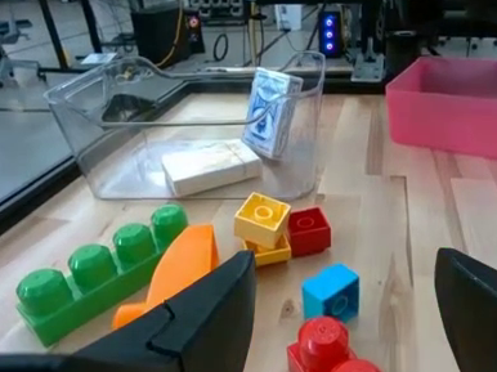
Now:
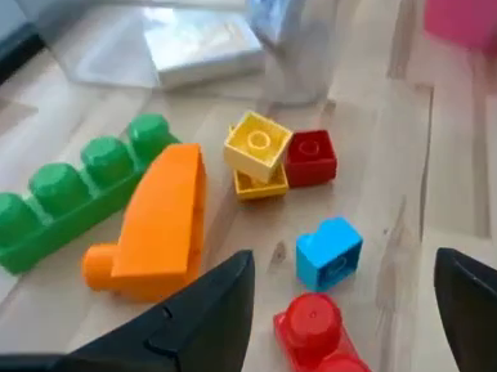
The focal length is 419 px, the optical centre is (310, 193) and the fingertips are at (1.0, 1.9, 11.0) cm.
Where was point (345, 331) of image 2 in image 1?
[353, 353]
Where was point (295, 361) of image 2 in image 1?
out of view
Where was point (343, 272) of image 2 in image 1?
[346, 313]
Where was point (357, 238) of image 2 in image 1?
[354, 276]
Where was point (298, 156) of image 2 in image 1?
[296, 229]
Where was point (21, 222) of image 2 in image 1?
[57, 295]
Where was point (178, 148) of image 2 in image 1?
[194, 229]
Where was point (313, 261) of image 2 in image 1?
[317, 295]
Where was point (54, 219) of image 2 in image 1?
[84, 294]
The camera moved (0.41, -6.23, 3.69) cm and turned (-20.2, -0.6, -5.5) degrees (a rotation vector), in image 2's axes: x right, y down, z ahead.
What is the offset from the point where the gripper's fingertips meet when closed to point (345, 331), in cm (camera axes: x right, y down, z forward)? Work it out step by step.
Same point in image 1: (353, 353)
Lens distortion: small
With the camera's turn undone = (353, 353) rotated by (20.2, 0.6, 5.5) degrees = (347, 202)
Shift in y = 202 - 331 = -129 px
Pixels from centre = 202 - 193 = 9 px
Depth = (focal length · move down - pixels from centre · move ahead) / shift = (419 · (-6.23) - 9 · 3.69) / (-129) = (-2610.37 - 33.21) / (-129) = -2643.58 / (-129) = 20.5 cm
Right of the camera = (x - centre x) · depth / focal length = (345 - 310) · 20.5 / 419 = 1.7 cm
Down from the camera = (y - centre y) · depth / focal length = (331 - 193) · 20.5 / 419 = 6.8 cm
From the fingertips = (right, down, depth) - fingertips = (1.7, 6.8, 20.5) - (1.0, 1.9, 11.0) = (0.7, 4.9, 9.5) cm
Would closing now pinch that exact spot? no
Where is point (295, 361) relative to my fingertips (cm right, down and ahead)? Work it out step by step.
Same point in image 1: out of view, so can't triangulate
Depth by eye ≈ 19.3 cm
Right of the camera = (x - centre x) · depth / focal length = (295 - 310) · 19.3 / 419 = -0.7 cm
Down from the camera = (y - centre y) · depth / focal length = (361 - 193) · 19.3 / 419 = 7.7 cm
From the fingertips = (right, down, depth) - fingertips = (-0.7, 7.7, 19.3) - (1.0, 1.9, 11.0) = (-1.7, 5.8, 8.3) cm
Would closing now pinch that exact spot? no
